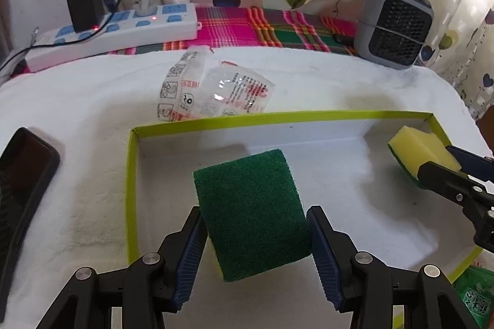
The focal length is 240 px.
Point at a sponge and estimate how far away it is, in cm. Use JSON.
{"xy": [251, 208], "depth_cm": 10.4}
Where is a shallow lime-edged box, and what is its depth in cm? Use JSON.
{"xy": [268, 328], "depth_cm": 11.0}
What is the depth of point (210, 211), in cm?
10.2
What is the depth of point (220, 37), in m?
0.287
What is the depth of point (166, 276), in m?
0.069
